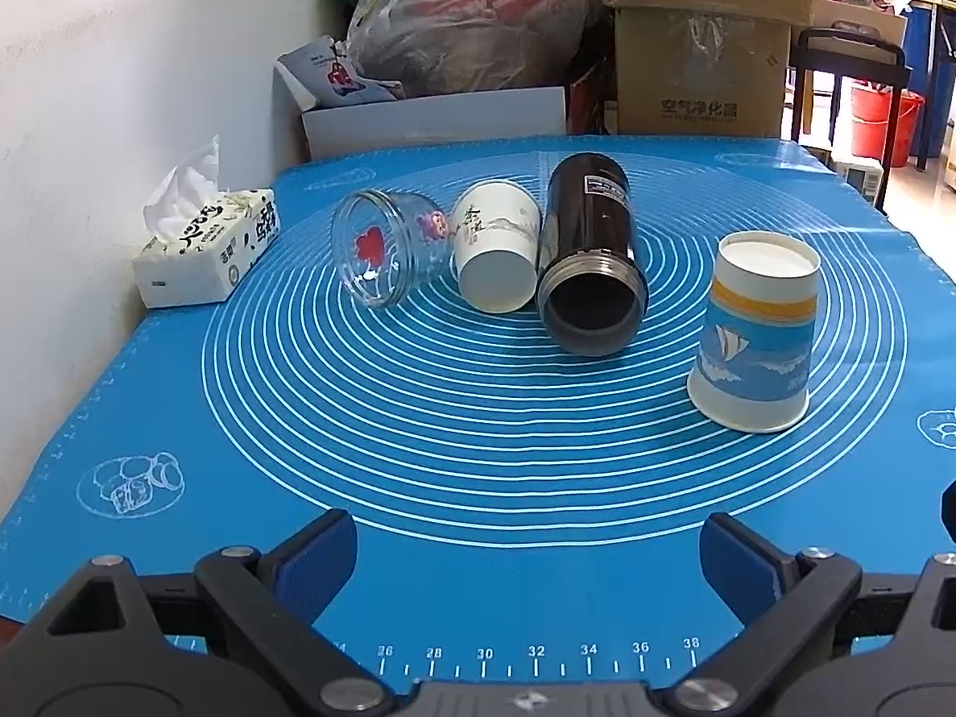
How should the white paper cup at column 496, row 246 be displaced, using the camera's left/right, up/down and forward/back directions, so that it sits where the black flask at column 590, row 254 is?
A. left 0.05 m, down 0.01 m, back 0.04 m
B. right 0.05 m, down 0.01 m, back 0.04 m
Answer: B. right 0.05 m, down 0.01 m, back 0.04 m
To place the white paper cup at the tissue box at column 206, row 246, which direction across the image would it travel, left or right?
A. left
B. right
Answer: A. left
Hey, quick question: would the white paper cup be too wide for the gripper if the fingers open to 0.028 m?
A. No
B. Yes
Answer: B. Yes
